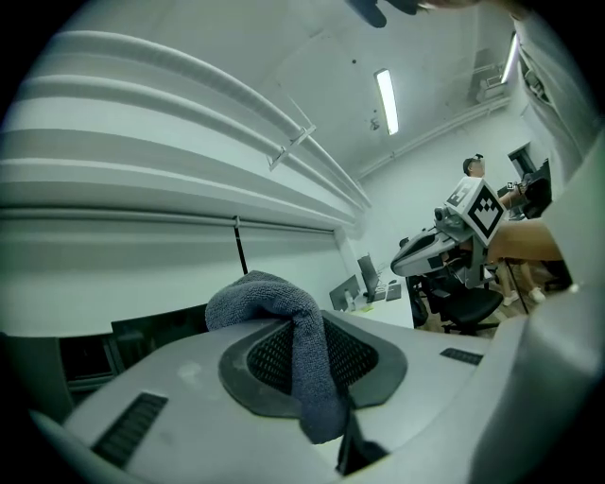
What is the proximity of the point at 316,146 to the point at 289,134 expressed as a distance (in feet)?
0.807

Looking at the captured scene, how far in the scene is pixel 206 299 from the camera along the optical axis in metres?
0.688

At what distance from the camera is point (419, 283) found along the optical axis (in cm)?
129.3

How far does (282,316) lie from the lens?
8.8cm

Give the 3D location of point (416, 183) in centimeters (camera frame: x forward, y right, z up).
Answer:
(227.0, 220.3, 110.8)

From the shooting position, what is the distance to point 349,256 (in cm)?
226.9

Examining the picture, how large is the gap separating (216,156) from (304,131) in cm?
56.7

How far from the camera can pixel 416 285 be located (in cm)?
124.5

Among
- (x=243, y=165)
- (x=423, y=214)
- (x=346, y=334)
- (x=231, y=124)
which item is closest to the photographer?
(x=346, y=334)

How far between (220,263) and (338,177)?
133.2 cm

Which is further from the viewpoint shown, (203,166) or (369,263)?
(369,263)

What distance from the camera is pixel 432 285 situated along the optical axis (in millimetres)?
1080

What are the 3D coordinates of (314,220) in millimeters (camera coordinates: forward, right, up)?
(1703, 125, 236)

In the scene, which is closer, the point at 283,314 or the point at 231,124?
the point at 283,314

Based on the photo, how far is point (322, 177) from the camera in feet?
4.374

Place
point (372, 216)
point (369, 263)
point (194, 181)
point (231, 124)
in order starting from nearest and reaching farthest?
point (231, 124)
point (194, 181)
point (369, 263)
point (372, 216)

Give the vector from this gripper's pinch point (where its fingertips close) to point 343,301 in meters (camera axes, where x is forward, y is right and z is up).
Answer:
(1.149, 0.365, -0.520)

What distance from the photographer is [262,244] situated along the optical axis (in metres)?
1.185

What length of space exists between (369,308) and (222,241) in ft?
4.190

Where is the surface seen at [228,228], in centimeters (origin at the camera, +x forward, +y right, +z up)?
(99.1, -56.4, 8.9)

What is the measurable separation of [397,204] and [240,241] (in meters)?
2.866

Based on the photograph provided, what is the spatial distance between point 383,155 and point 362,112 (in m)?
1.060

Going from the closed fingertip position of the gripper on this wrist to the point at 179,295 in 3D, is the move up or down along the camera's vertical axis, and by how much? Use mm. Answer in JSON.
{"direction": "down", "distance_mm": 237}

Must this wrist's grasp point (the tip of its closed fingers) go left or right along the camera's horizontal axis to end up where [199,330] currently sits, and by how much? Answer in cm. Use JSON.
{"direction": "left", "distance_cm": 29.7}

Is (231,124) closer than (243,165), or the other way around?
(231,124)

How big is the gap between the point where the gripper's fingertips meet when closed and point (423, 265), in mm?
184

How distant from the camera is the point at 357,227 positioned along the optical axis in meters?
3.000
